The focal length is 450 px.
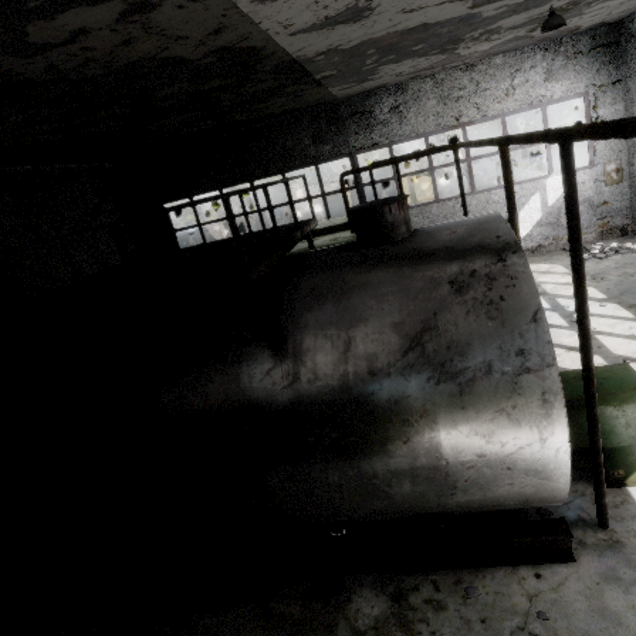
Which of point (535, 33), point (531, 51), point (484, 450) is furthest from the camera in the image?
point (531, 51)

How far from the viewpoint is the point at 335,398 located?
4.63 m

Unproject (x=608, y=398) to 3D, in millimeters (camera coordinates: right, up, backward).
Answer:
(3570, -968, -5568)

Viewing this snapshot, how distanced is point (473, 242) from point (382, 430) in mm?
2216

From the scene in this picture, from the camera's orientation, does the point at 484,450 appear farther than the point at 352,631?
No

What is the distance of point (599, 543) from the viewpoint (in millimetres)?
5250

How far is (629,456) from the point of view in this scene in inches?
228

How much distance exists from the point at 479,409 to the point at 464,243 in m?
1.76

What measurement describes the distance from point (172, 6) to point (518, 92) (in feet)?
43.9

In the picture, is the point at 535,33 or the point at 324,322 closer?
the point at 324,322

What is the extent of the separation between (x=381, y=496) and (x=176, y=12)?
6.06 metres

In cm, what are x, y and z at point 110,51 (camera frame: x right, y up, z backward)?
(-281, 363, -603)

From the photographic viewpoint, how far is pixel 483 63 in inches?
575

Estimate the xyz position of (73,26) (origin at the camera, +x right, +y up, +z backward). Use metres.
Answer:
(-2.76, 3.31, -5.01)

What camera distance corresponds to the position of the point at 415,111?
15.4 m

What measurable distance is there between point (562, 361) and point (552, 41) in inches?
445

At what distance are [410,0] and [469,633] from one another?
8512 mm

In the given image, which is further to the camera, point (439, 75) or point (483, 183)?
point (483, 183)

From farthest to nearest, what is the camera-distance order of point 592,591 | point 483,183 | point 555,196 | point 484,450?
point 483,183
point 555,196
point 592,591
point 484,450

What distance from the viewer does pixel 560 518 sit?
17.2ft

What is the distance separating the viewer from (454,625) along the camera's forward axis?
4.83 meters

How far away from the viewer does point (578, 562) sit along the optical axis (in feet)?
16.7

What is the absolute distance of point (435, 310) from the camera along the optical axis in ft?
14.8
